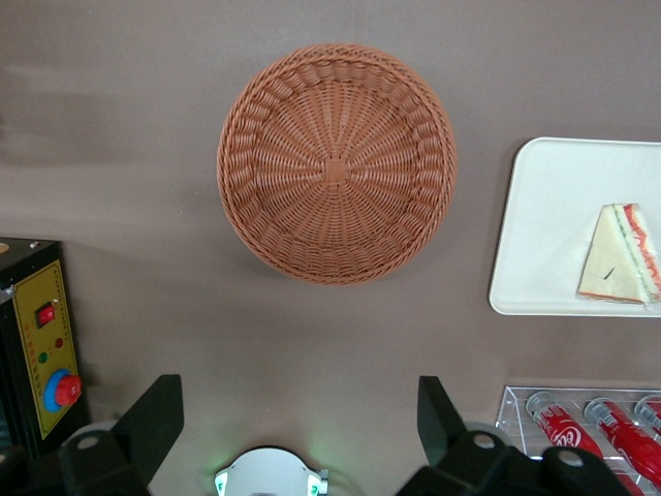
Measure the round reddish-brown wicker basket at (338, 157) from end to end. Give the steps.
Actual size ≈ 28.9 cm
Edge pixels: (336, 44), (336, 283)
Size in the image = 283 - 44 = 239 px
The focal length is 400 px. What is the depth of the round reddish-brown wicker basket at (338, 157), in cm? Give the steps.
Depth = focal length * actual size / size in the image = 400 * 28.9 / 239 = 48.4 cm
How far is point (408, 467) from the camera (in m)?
0.73
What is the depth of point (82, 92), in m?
0.50
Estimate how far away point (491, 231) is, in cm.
58.2
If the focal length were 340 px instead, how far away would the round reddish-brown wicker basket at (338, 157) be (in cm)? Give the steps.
Depth = focal length * actual size / size in the image = 340 * 28.9 / 239 = 41.1 cm
